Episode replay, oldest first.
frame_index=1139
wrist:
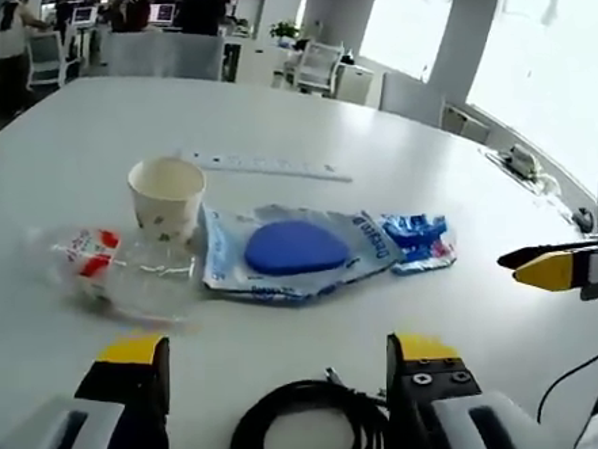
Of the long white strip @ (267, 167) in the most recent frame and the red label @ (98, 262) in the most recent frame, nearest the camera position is the red label.
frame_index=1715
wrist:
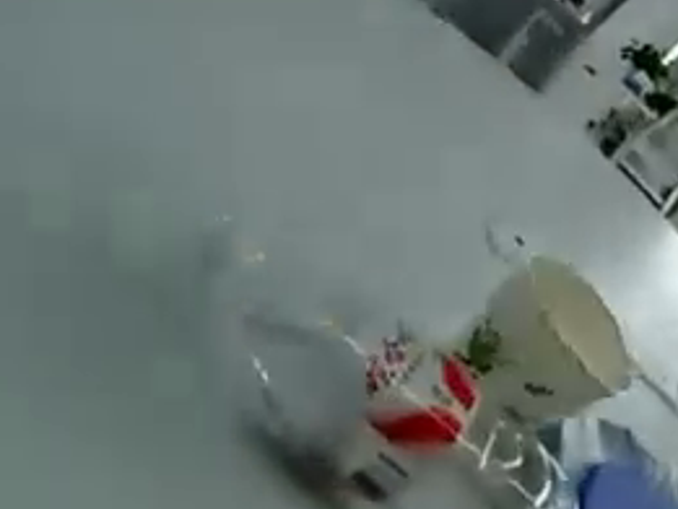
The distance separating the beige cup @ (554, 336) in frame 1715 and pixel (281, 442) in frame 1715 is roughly 11.3 centimeters.
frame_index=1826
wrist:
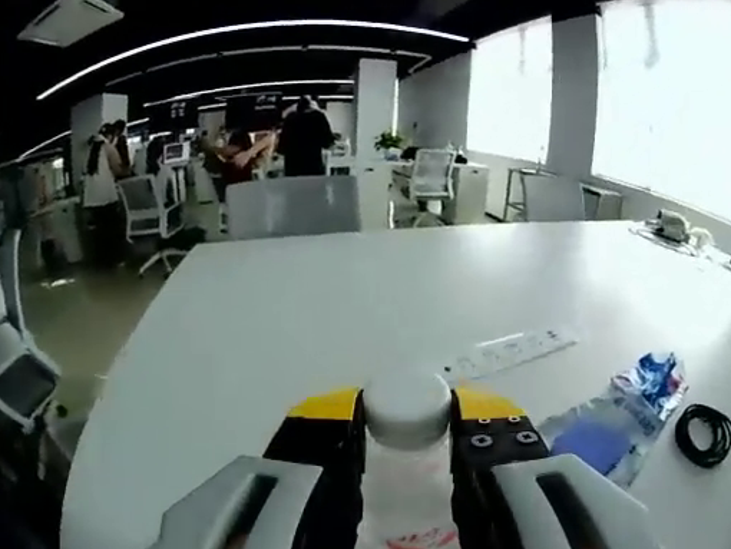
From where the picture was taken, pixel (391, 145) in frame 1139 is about 72.9 centimeters away.
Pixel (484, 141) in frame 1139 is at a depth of 203.5 centimeters.
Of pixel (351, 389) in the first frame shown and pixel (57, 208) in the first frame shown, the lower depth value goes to pixel (351, 389) in the first frame shown.
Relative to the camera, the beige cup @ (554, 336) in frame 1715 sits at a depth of 19.8 centimeters.
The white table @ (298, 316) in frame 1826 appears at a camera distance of 49.5 centimeters.
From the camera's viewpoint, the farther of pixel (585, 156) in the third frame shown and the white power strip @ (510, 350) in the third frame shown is pixel (585, 156) in the third frame shown.
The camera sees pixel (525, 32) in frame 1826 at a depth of 236.9 centimeters.
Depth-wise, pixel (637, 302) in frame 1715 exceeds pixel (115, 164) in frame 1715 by 26.6 centimeters.
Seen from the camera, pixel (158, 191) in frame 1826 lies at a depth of 207.5 centimeters.
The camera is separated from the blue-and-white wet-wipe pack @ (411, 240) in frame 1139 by 36.0 centimeters.
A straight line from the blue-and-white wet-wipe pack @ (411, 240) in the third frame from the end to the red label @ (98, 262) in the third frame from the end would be 35.0 centimeters long.
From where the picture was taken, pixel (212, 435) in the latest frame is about 27.3 centimeters away.
